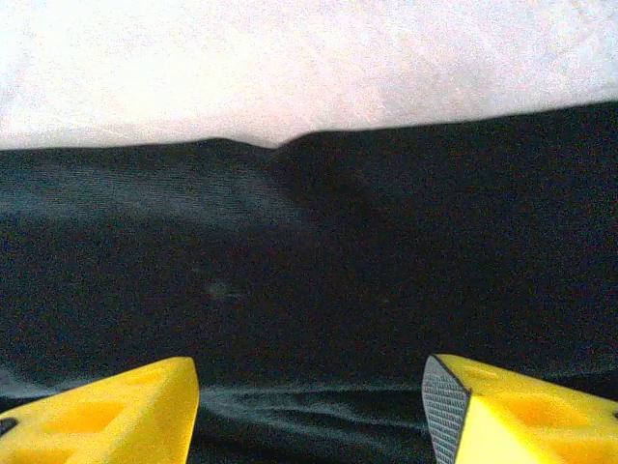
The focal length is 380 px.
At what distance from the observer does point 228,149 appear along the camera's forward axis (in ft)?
0.389

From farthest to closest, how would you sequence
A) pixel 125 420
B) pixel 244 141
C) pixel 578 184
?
pixel 244 141, pixel 578 184, pixel 125 420

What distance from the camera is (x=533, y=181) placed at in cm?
9.8

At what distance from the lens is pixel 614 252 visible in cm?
9.8

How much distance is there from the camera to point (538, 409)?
71mm

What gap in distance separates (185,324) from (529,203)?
0.376 ft

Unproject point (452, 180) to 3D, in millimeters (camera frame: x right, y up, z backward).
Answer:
(40, 14, -103)

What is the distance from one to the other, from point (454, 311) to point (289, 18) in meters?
0.097

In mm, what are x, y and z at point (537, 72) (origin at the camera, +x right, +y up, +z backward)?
(57, 39, -92)

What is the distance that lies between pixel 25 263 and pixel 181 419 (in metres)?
0.111

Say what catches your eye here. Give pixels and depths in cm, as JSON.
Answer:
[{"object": "t-shirt", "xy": [338, 272], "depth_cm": 12.0}]

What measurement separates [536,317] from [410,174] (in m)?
0.055

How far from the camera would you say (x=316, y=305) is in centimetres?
12.4

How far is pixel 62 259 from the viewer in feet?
0.480

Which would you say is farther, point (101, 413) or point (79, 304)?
point (79, 304)

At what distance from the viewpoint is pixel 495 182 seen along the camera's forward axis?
0.101 meters

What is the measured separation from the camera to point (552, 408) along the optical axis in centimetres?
6.8

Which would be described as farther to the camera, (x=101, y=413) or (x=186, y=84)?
(x=186, y=84)
